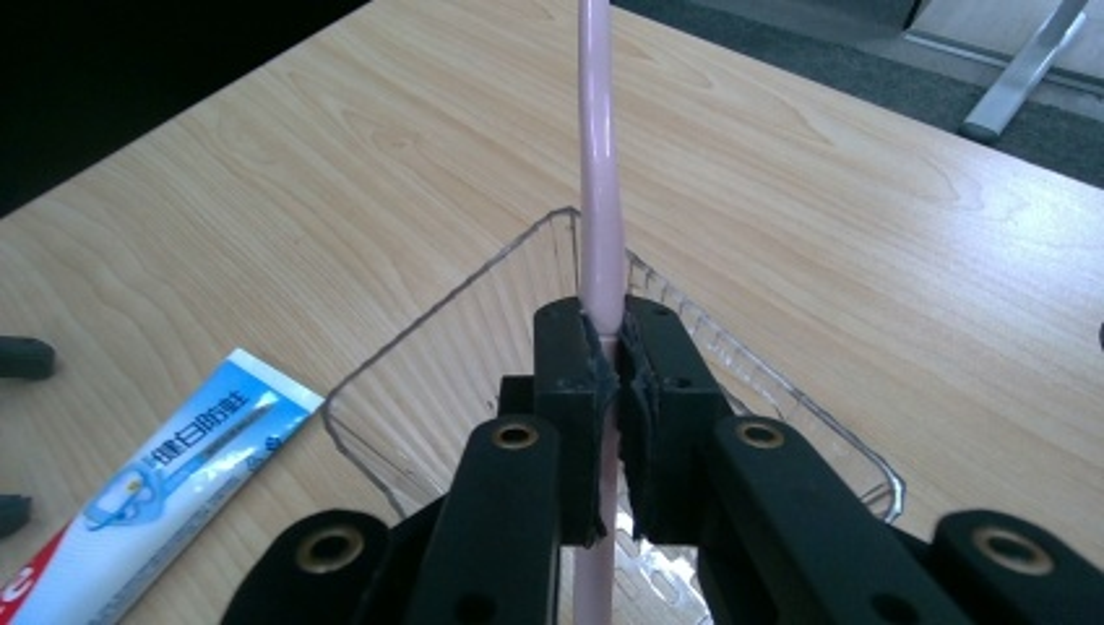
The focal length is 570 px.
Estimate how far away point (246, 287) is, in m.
0.313
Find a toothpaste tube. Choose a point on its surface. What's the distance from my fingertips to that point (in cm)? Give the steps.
Where the fingertips would meet: at (595, 355), depth ≈ 11.2 cm
Toothpaste tube: at (102, 561), depth ≈ 21.0 cm
Forward = object depth - fingertip depth = 21.0 - 11.2 = 9.8 cm
Right of the fingertips ≈ -17.6 cm
Down from the fingertips ≈ 8.4 cm
Total distance = √(forward² + right² + down²) = √(9.8² + (-17.6)² + 8.4²) = 21.8 cm
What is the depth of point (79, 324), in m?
0.312
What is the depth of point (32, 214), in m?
0.366
